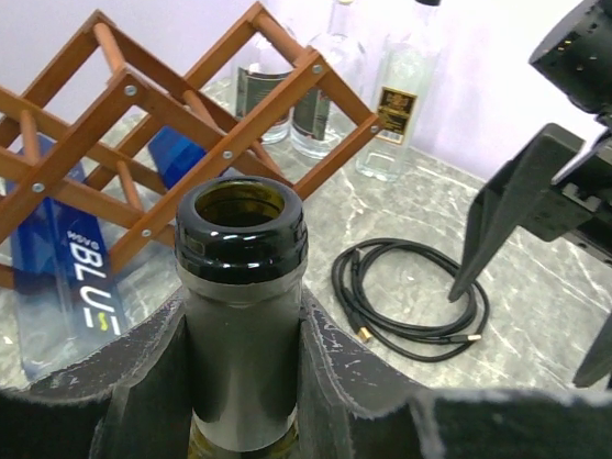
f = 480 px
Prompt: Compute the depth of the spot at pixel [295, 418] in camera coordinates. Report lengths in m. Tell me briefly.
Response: The spot at pixel [295, 418] appears at a camera distance of 0.134 m.

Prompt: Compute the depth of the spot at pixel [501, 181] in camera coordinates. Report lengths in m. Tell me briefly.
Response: The spot at pixel [501, 181] appears at a camera distance of 0.319 m.

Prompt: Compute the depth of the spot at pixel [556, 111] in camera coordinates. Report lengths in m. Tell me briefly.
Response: The spot at pixel [556, 111] appears at a camera distance of 0.673 m.

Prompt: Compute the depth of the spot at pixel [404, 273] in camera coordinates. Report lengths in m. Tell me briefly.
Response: The spot at pixel [404, 273] appears at a camera distance of 0.552 m.

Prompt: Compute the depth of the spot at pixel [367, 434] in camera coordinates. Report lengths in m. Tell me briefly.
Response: The spot at pixel [367, 434] appears at a camera distance of 0.046 m.

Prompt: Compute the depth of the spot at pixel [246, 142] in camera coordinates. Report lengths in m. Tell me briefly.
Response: The spot at pixel [246, 142] appears at a camera distance of 0.414 m.

